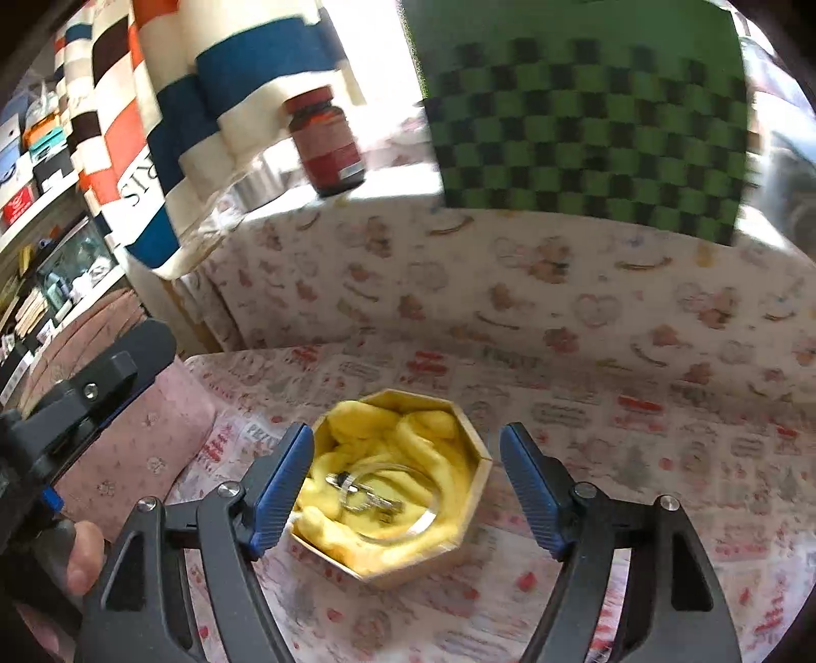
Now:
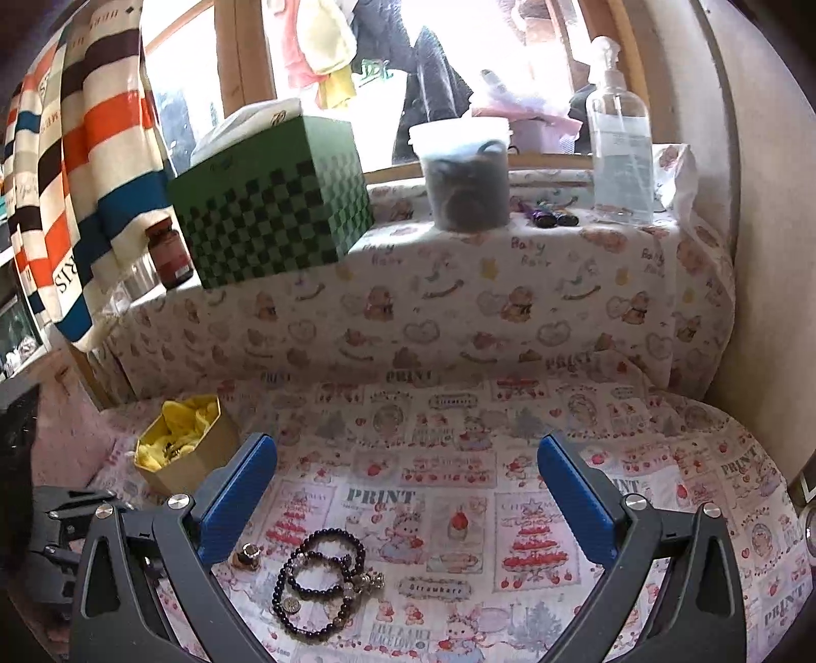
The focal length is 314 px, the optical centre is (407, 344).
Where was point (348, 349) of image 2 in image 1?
[645, 346]
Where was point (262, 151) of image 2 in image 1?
out of view
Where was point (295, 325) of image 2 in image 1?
[588, 298]
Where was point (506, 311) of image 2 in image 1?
[799, 352]
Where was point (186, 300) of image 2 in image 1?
[372, 218]
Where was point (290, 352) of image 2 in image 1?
[555, 330]
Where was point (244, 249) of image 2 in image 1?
[582, 158]
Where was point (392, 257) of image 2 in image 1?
[758, 258]
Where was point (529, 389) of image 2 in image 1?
[790, 440]
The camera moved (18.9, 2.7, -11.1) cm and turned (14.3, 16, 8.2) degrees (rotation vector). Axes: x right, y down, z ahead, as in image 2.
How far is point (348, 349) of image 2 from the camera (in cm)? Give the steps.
Match in image 1: (645, 346)
Lens distortion: too large to triangulate
Estimated depth ≈ 33.7 cm
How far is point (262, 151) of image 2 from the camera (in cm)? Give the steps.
Match in image 1: out of view, so can't triangulate
Estimated depth ≈ 20.0 cm
